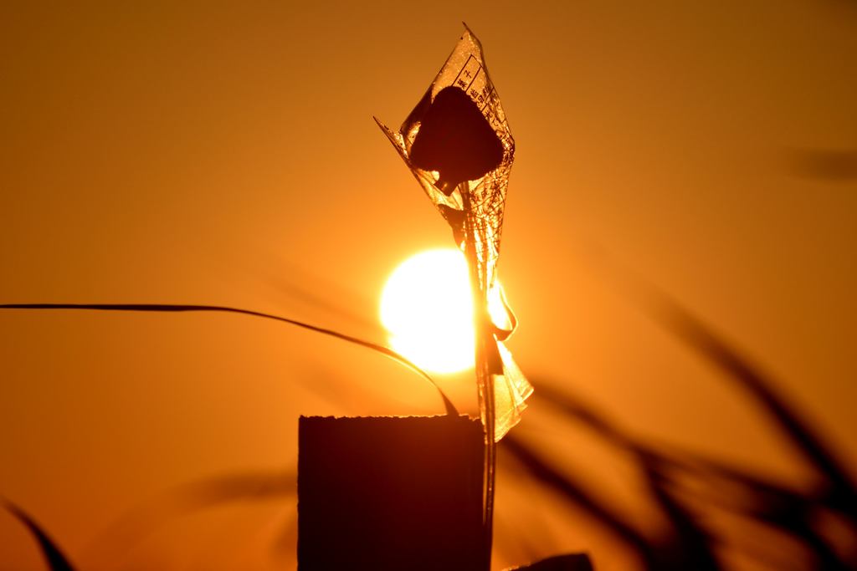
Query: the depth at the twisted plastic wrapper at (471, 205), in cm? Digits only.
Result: 58.6
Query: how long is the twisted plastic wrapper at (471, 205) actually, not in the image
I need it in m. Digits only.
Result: 0.240
